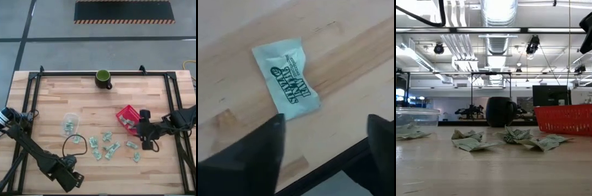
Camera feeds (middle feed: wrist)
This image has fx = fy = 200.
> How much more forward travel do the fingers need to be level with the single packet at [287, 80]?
4.0 cm
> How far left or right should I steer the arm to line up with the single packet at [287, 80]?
Left: 2.6 cm
